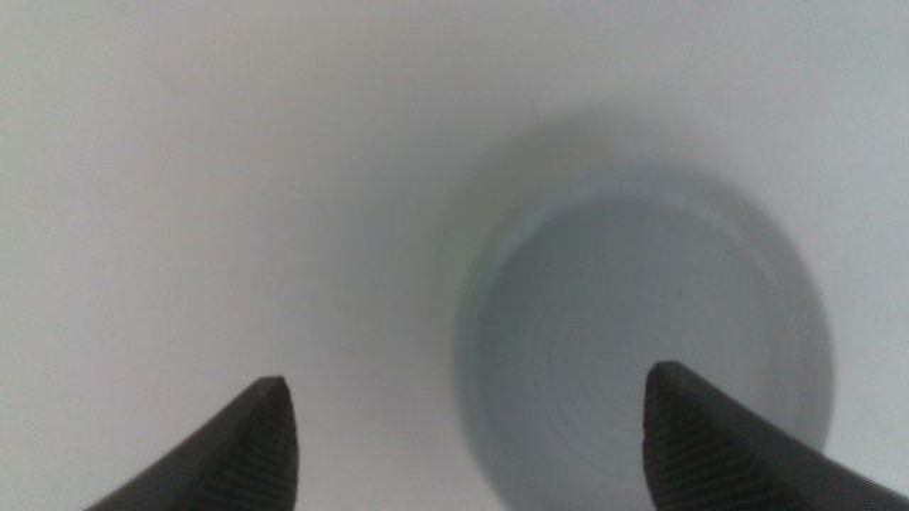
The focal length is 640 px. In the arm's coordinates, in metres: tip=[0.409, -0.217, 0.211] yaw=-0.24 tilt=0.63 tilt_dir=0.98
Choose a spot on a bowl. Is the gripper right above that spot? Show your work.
Bowl: at (646, 312)
Spot straight below the gripper: (376, 405)
Error right in the picture ≈ 0.136 m
Error up in the picture ≈ 0.039 m
Picture right, in the arm's axes = (cos(yaw), sin(yaw)) = (cos(-0.24), sin(-0.24)) = (0.971, -0.238)
Picture up, in the arm's axes = (-sin(yaw), cos(yaw)) = (0.238, 0.971)
Move = error right * picture right + error up * picture up = 0.136 * (0.971, -0.238) + 0.039 * (0.238, 0.971) = (0.141, 0.006) m
Goal = tip + move = (0.409, -0.217) + (0.141, 0.006) = (0.550, -0.211) m
Length of the move = sqrt(0.141^2 + 0.006^2) = 0.141 m
Lined up (within 0.02 m)? 0.141 >= 0.02, so no
